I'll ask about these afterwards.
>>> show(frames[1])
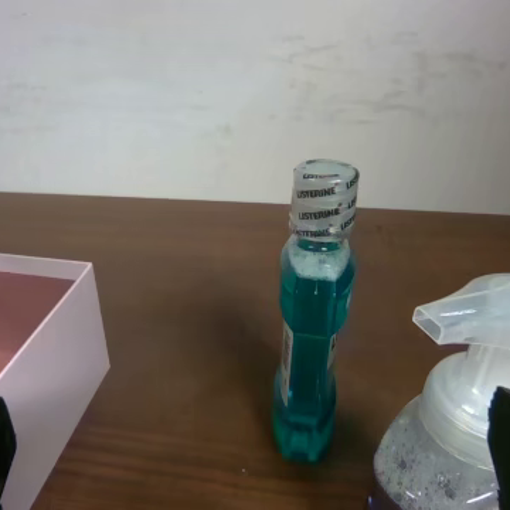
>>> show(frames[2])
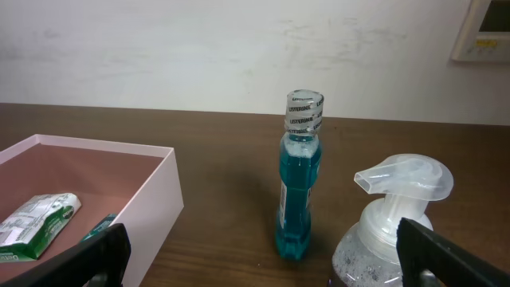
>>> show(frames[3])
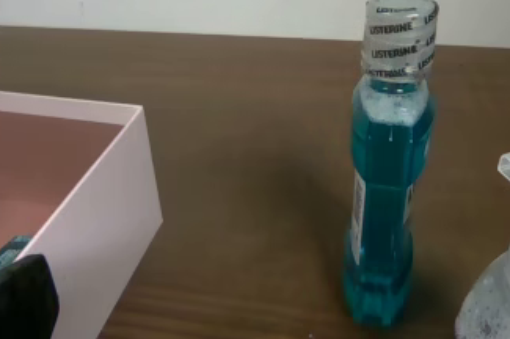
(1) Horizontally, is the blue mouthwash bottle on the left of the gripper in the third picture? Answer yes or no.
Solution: No.
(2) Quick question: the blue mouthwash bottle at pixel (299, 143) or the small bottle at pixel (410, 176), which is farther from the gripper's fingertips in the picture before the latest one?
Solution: blue mouthwash bottle
